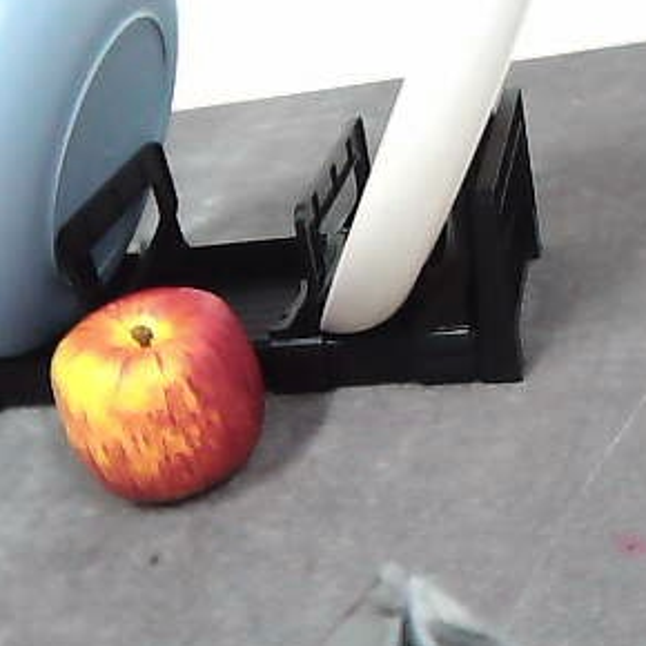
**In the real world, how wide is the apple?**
6.9 centimeters

